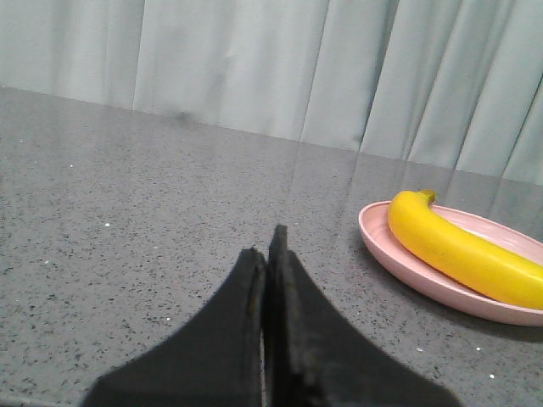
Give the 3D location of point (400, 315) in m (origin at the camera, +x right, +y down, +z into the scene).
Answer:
(0.093, 0.094, 0.303)

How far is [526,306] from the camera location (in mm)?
311

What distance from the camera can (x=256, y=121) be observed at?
0.789m

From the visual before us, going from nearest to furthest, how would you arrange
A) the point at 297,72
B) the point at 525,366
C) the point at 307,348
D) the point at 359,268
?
the point at 307,348 < the point at 525,366 < the point at 359,268 < the point at 297,72

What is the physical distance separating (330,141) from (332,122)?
0.118 feet

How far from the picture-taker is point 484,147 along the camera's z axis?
0.798m

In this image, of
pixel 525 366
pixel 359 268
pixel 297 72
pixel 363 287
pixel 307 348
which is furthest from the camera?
pixel 297 72

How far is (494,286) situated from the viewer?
12.77 inches

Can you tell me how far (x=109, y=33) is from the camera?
737 mm

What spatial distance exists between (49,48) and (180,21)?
241 mm

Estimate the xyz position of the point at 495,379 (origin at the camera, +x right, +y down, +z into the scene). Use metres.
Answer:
(0.136, 0.119, 0.255)

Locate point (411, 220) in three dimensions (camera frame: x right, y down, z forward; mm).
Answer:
(129, 33, 387)

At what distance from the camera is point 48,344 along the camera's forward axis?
217 mm

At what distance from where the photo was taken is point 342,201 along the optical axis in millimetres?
516

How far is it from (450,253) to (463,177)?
471 millimetres

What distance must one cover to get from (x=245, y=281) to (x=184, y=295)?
193 millimetres

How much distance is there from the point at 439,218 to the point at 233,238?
18.9cm

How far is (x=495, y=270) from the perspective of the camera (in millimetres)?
325

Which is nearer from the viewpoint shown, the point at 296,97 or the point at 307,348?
the point at 307,348

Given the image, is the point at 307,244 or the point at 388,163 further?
the point at 388,163

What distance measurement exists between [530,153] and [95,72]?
82.8 cm

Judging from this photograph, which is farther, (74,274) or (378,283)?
(378,283)

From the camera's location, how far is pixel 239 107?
0.781 metres
